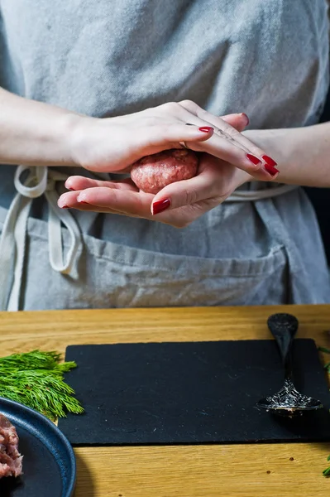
> Camera distance of the raw meat ball @ (x=164, y=169)? Report lengths in centimeters. Leave out the unit.
99.6
> how far away is the raw meat ball @ (x=164, y=169) from the surface at (x=163, y=333)
Report lengths in centimeters. Leave out the unit.
17.6
> distance camera the surface at (x=163, y=333)
Report lengths in centimeters. Leave out the unit.
107.1
> Is the gap between the camera and the surface at (x=95, y=386) smaller than 67cm?
nope
> Camera-to-surface at (x=318, y=132) range? Report lengths in centimeters. Leave out the unit.
112.4
> Camera distance of the surface at (x=102, y=50)? Report lengths in centimeters. Leave out the unit.
111.6
